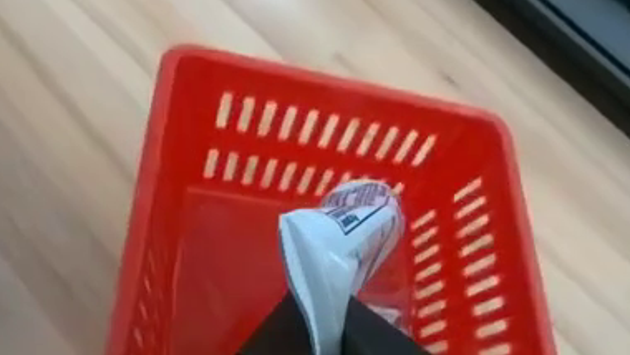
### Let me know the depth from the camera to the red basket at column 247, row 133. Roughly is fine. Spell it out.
Seven inches.

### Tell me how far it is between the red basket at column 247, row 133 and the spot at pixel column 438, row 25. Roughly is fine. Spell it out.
Six inches.

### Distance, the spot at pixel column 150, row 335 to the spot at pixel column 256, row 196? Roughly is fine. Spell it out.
Three inches.

